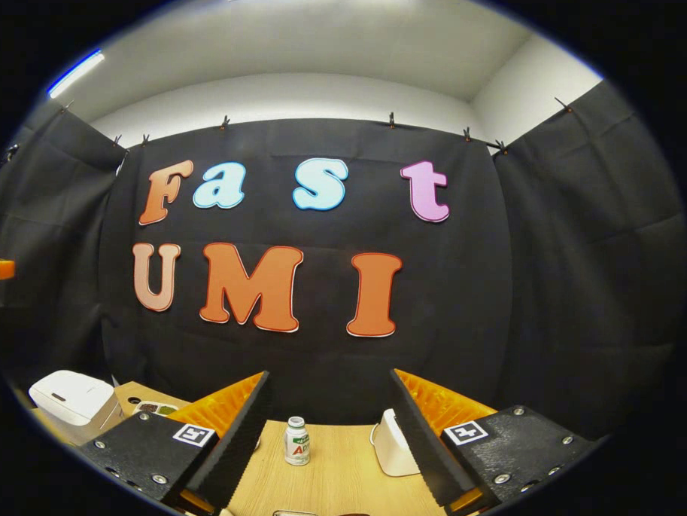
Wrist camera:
How much is the distance from the small tray located at column 156, row 407 to the spot at pixel column 344, row 254?
37.1 inches

So which is further, the small tray located at column 156, row 407 or the small white bottle located at column 297, row 441?
That would be the small tray.

Estimate the camera's range to the spot at pixel column 302, row 432.
15.7 inches or so.

Tell me the distance between the camera and the spot at pixel column 248, row 297.
Approximately 29.0 inches.

Distance of the spot at pixel column 179, row 232 from the lens?
29.9 inches from the camera.

Compare the spot at pixel column 311, row 371 with the spot at pixel column 275, row 141: which one is closer to the camera?
The spot at pixel column 311, row 371 is nearer the lens.

What's the camera depth reading for the spot at pixel column 456, row 201?
33.6 inches or so.

